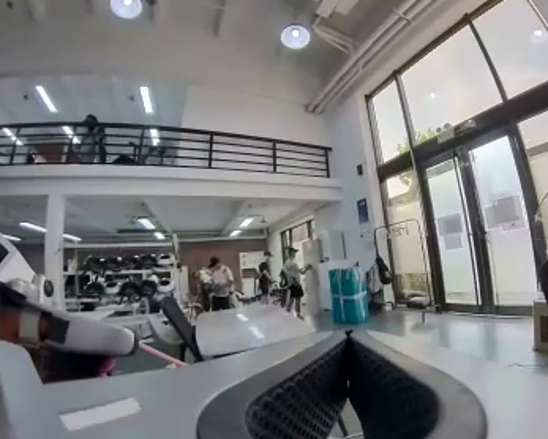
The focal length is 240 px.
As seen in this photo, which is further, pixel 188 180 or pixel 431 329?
pixel 188 180

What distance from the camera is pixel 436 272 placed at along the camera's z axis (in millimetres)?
2986

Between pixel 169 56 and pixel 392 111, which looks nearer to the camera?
pixel 392 111

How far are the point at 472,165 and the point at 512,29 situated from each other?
2.011 m

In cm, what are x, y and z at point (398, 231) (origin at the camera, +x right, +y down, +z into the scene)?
(213.8, 21.7, 371.8)

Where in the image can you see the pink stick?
(165, 357)

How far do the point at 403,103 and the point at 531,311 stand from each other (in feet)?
12.708

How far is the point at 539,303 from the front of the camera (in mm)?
1115

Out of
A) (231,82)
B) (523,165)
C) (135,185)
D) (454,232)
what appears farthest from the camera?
(231,82)

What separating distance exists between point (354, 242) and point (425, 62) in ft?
12.025

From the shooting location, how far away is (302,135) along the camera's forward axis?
17.483 feet

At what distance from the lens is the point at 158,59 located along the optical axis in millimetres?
4612

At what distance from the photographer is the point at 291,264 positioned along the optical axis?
17.465ft

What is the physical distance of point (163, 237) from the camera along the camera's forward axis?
23.943 ft

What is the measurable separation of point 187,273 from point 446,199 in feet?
22.620

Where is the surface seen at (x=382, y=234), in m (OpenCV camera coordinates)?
(1.948, 0.283, 3.974)

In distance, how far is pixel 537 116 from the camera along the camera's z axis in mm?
1461

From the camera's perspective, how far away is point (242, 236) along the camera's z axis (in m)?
7.484
